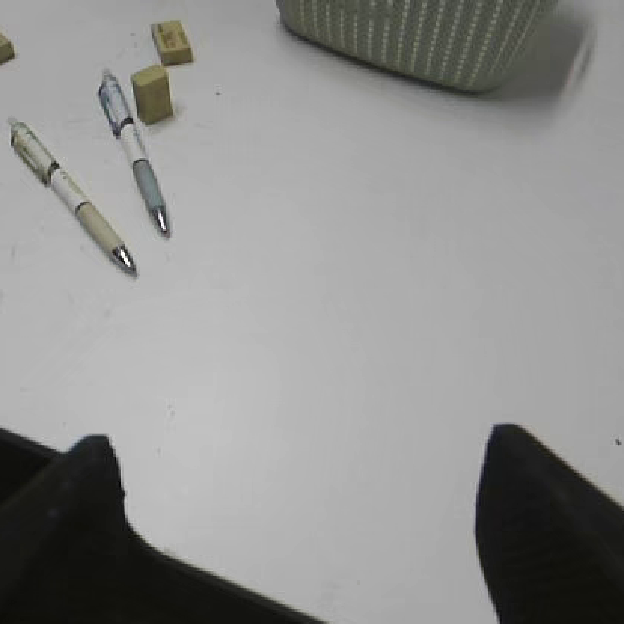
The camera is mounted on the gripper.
[request] lateral offset of the pens at (76, 198) from the gripper fingers? (Unit: inches) Reply in plain English.
[reply] Measured sideways from the fingers, the position of the pens at (76, 198) is 5.1 inches left.
[request] Determine the axial distance between the fingertips and the pens at (76, 198). (Unit: inches) Reply in plain English.
[reply] The approach depth from the fingertips to the pens at (76, 198) is about 13.1 inches.
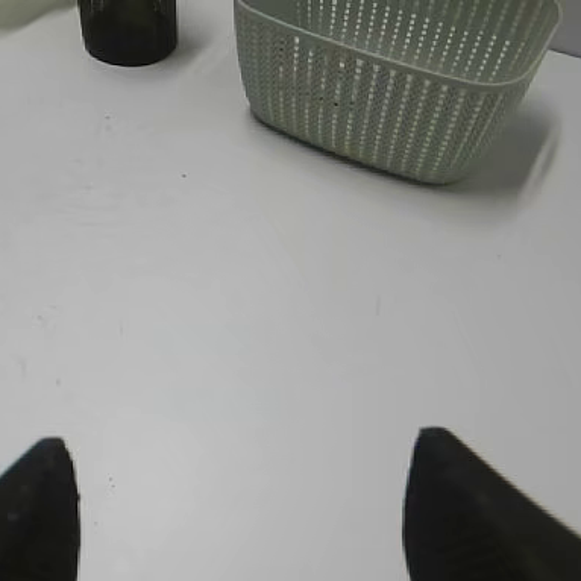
[request] lateral offset of the basket at (395, 78) from the gripper fingers? (Unit: inches) Reply in plain English.
[reply] Measured sideways from the fingers, the position of the basket at (395, 78) is 3.9 inches right.
[request] Determine the axial distance between the fingertips and the basket at (395, 78). (Unit: inches) Reply in plain English.
[reply] The approach depth from the fingertips to the basket at (395, 78) is about 14.9 inches.
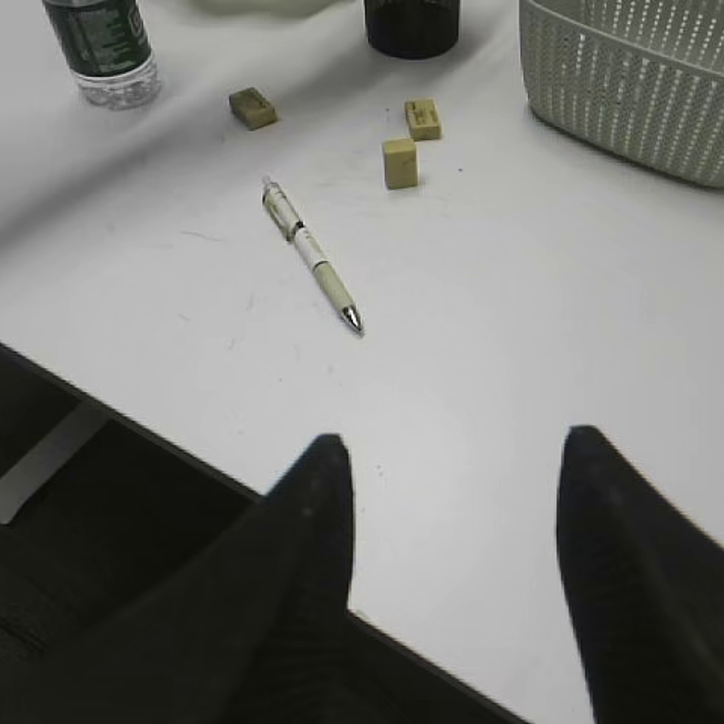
[request] lateral offset of the white pen at (314, 254) from the gripper fingers? (Unit: inches) Reply in plain English.
[reply] Measured sideways from the fingers, the position of the white pen at (314, 254) is 3.2 inches left.
[request] Determine the axial distance between the fingertips and the white pen at (314, 254). (Unit: inches) Reply in plain English.
[reply] The approach depth from the fingertips to the white pen at (314, 254) is about 13.1 inches.
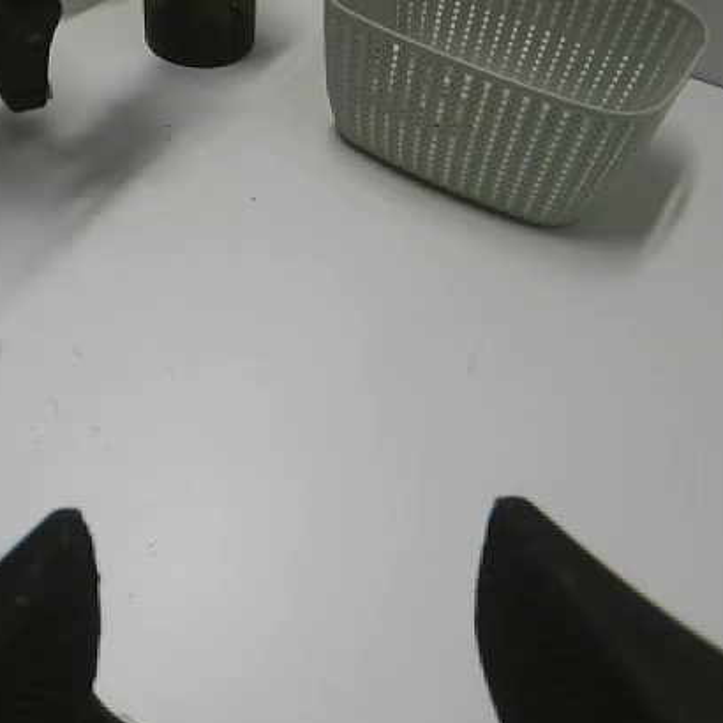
[request] lateral offset of the basket at (510, 97) from the gripper fingers? (Unit: inches) Reply in plain English.
[reply] Measured sideways from the fingers, the position of the basket at (510, 97) is 4.7 inches right.
[request] Determine the axial distance between the fingertips and the basket at (510, 97). (Unit: inches) Reply in plain English.
[reply] The approach depth from the fingertips to the basket at (510, 97) is about 14.7 inches.
